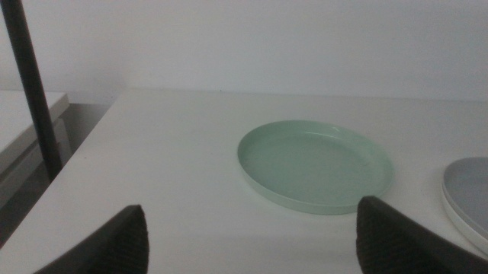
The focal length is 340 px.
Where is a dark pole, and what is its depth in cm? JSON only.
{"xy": [31, 84], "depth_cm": 36.8}
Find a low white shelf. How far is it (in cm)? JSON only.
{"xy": [23, 129], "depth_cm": 48.2}
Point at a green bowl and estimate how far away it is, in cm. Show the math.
Location: (313, 164)
Edge pixels: (237, 153), (390, 181)
Span in pixels = √((390 - 237)² + (181 - 153)²) = 156 px
Physical span ≈ 18.0 cm
Distance = focal length · physical span / span in pixels = 340 · 18.0 / 156 = 39.2 cm
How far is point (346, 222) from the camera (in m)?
0.344
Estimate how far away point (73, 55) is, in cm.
59.3
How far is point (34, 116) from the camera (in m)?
0.387
